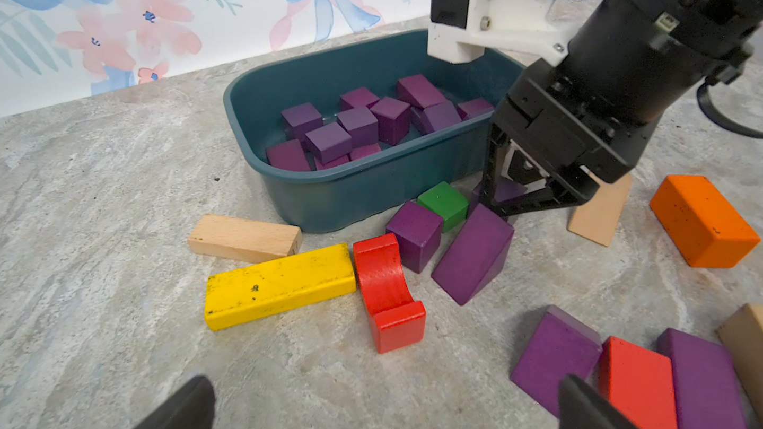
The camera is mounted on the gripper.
Considering the purple wedge @ x=472, y=254 and the green cube @ x=445, y=203, which is closer to the gripper's fingertip position?
[A] the green cube
[B] the purple wedge
Answer: B
Comparing the purple bricks @ x=358, y=121 with the storage bin @ x=327, y=199, which one lies farther from the fingertips of the gripper?
[A] the purple bricks
[B] the storage bin
Answer: A
